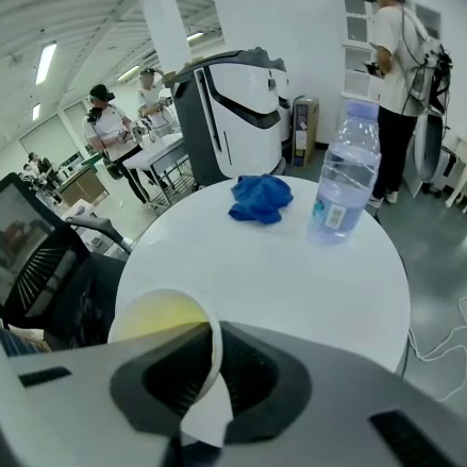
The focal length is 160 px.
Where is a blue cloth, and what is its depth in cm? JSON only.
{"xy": [259, 198], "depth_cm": 26.2}
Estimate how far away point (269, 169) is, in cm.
107.2
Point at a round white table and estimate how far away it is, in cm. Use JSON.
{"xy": [294, 282], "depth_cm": 19.8}
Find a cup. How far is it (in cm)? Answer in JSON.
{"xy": [157, 322], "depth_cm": 11.9}
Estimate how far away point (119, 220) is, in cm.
208.7
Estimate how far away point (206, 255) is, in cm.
26.4
